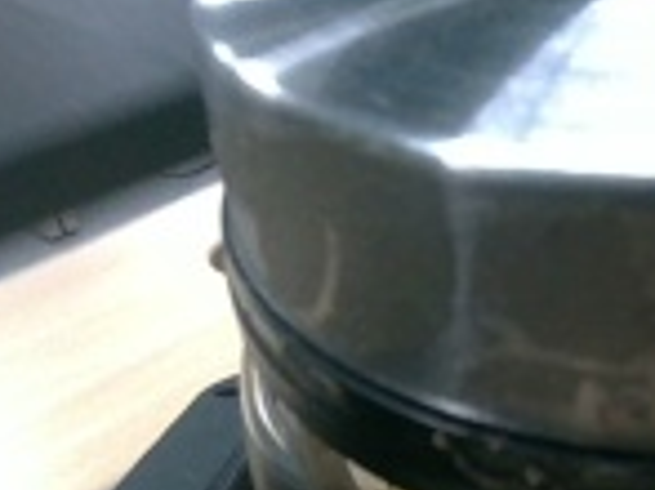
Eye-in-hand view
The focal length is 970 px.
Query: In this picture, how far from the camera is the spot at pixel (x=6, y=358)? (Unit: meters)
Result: approximately 0.536 m
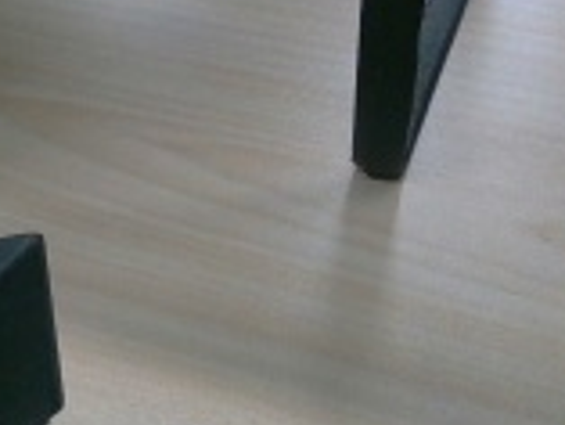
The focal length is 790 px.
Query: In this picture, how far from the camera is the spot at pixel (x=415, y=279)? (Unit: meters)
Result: approximately 0.115 m
